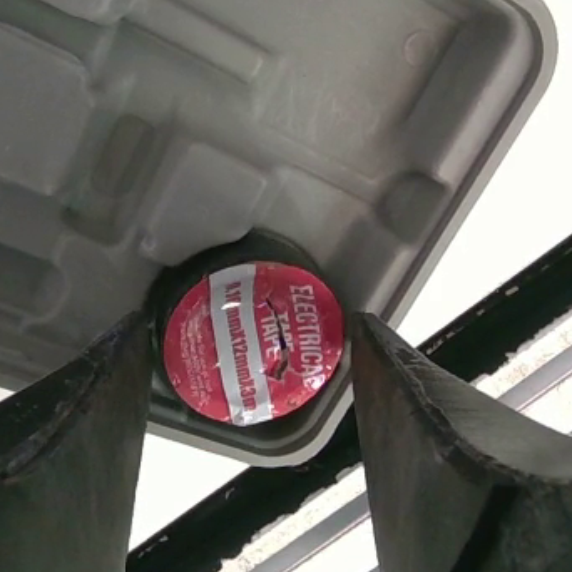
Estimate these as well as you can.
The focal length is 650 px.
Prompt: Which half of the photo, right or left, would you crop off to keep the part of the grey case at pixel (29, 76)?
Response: right

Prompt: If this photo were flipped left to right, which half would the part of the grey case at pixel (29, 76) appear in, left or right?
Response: right

